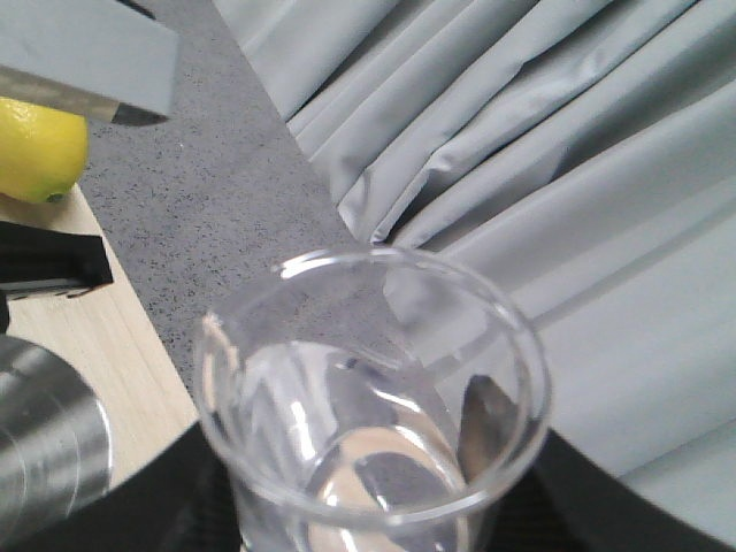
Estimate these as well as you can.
1. Is the surface at (131, 526) nearer the camera than the surface at (499, 229) is? Answer yes or no.
Yes.
2. Is the surface at (153, 108) nearer the camera than the surface at (252, 183) is? Answer yes or no.
Yes.
3. Is the surface at (168, 238) nearer the camera than the surface at (250, 307) is? Answer yes or no.
No.
